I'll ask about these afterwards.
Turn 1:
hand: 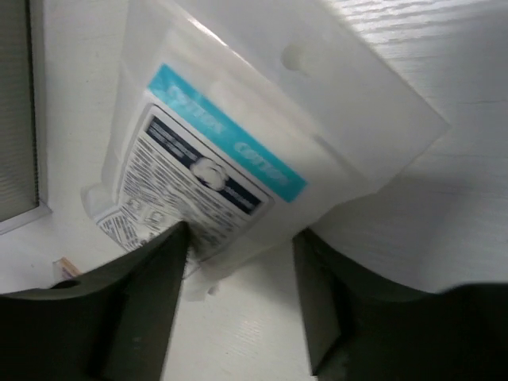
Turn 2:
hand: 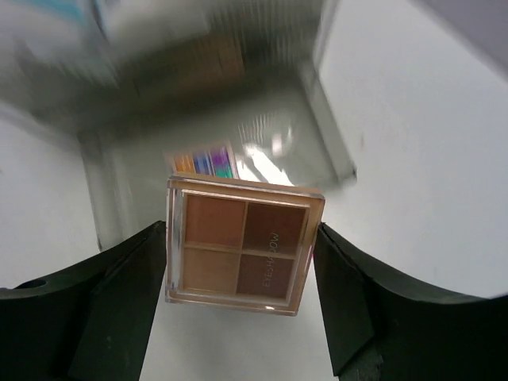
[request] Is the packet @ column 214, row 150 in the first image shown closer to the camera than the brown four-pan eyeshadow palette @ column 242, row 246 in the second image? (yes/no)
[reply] yes
